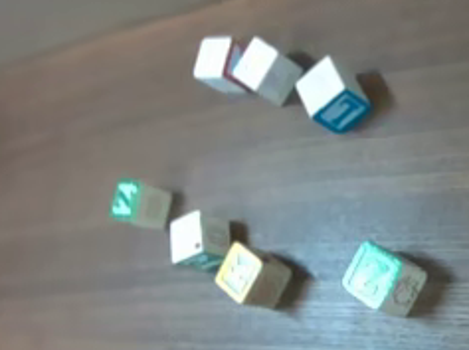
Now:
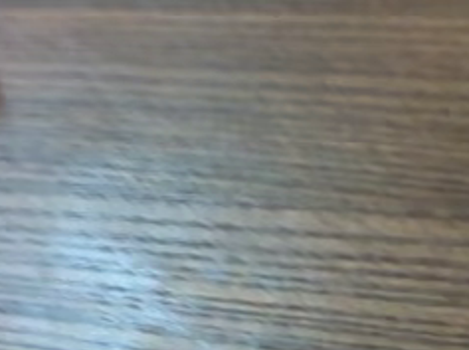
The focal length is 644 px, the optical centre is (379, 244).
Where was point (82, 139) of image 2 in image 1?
[428, 111]
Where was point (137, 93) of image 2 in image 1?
[447, 92]
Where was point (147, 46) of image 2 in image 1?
[449, 76]
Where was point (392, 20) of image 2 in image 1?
out of view
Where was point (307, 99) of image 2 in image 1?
out of view
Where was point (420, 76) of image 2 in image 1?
out of view
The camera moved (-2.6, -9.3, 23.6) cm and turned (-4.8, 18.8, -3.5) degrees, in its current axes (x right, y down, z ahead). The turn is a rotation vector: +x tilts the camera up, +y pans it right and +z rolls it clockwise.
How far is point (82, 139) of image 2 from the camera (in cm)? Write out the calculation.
Same point in image 1: (428, 111)
Lens distortion: small
Corrected for the turn = (428, 111) rotated by (4.8, -18.8, 3.5) degrees = (222, 45)
Shift in x = 222 - 82 = 140 px
Pixels from centre = 222 - 379 = -157 px
Depth = (focal length × move right - pixels from centre × move ahead) / shift = (644 × (-2.6) - (-157) × 23.6) / 140 = (-1674.4 - (-3705.2)) / 140 = 2030.8 / 140 = 14.5 cm
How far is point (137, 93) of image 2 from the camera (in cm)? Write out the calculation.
Same point in image 1: (447, 92)
Lens distortion: small
Corrected for the turn = (447, 92) rotated by (4.8, -18.8, 3.5) degrees = (244, 28)
Shift in x = 244 - 137 = 107 px
Pixels from centre = 244 - 379 = -135 px
Depth = (focal length × move right - pixels from centre × move ahead) / shift = (644 × (-2.6) - (-135) × 23.6) / 107 = (-1674.4 - (-3186)) / 107 = 1511.6 / 107 = 14.1 cm
